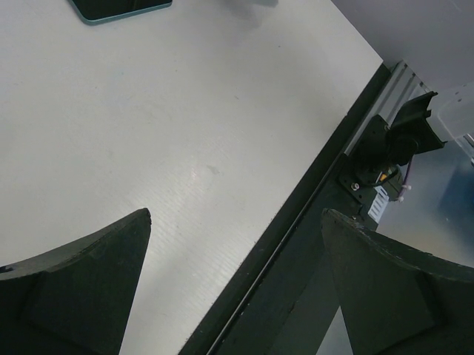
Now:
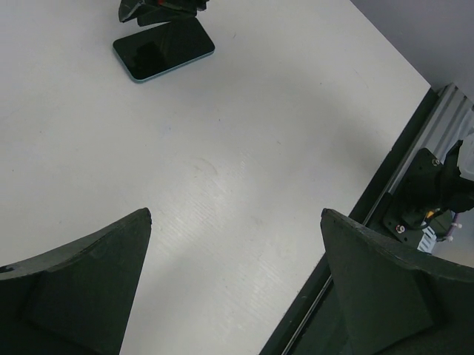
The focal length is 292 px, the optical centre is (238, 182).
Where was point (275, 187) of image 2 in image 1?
[232, 139]
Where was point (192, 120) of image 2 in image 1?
[146, 68]
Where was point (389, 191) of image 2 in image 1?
[345, 152]
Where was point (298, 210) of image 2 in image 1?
[255, 163]
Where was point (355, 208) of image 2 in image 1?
[313, 166]
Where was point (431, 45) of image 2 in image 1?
[383, 22]
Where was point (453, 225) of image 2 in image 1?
[404, 187]
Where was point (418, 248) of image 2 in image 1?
[372, 206]
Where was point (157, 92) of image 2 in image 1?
[109, 36]
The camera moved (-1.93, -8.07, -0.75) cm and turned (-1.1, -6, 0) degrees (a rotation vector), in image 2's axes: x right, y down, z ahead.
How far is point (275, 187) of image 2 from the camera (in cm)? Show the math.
Same point in image 1: (232, 139)
Lens distortion: small
With the camera's turn undone = (232, 139) rotated by (1.1, 6, 0) degrees = (263, 133)
Shift in y = 133 - 187 = -54 px
Pixels from centre = 133 - 182 = -49 px
Depth = (focal length · move down - pixels from centre · move ahead) / shift = (292 · (-8.07) - (-49) · (-0.75)) / (-54) = (-2356.44 - 36.75) / (-54) = -2393.19 / (-54) = 44.3 cm
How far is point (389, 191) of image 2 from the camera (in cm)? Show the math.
Same point in image 1: (345, 152)
Lens distortion: small
With the camera's turn undone = (345, 152) rotated by (1.1, 6, 0) degrees = (381, 145)
Shift in y = 145 - 191 = -46 px
Pixels from centre = 145 - 182 = -37 px
Depth = (focal length · move down - pixels from centre · move ahead) / shift = (292 · (-8.07) - (-37) · (-0.75)) / (-46) = (-2356.44 - 27.75) / (-46) = -2384.19 / (-46) = 51.8 cm
